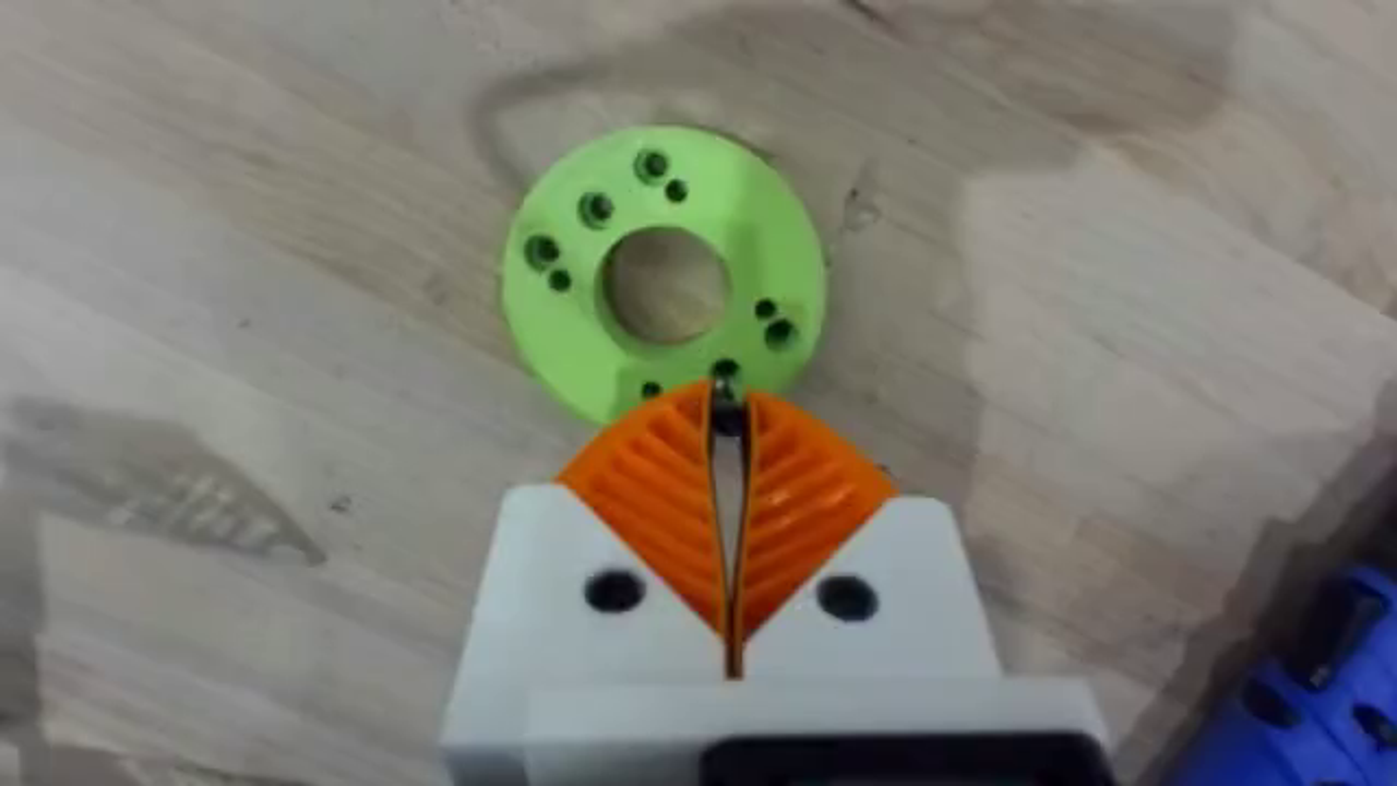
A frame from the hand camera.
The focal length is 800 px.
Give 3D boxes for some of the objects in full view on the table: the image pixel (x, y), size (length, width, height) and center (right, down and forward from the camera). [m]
1. green ring-shaped disc: [607, 188], [0.087, 0.075, 0.021], [-0.010, -0.036, 0.227] m

